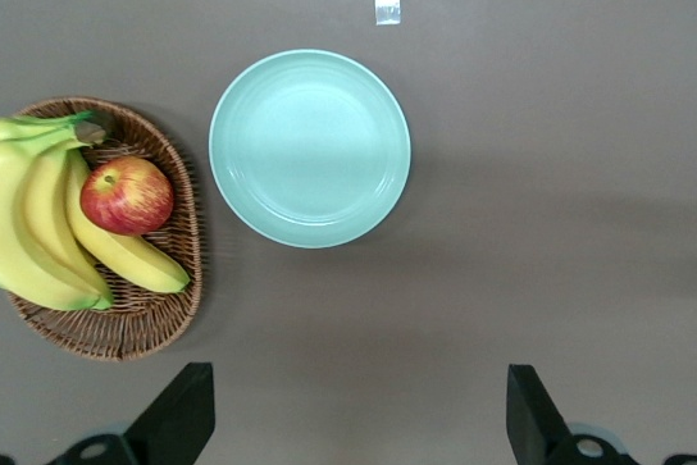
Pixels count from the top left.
<question>How far is the mint-green plate at (310,150) displaced sideways from the gripper fingers? Tell me briefly.</question>
<answer>Probably 0.075 m left.</answer>
<question>Am I supposed to move up or down in my camera frame to point at the mint-green plate at (310,150)? Tell me briefly.</question>
<answer>Looks like up.</answer>
<question>Project the fingertip-to-mint-green plate at (310,150) vector onto the approach axis: how long is it? Tell me briefly.</question>
<answer>0.350 m ahead.</answer>
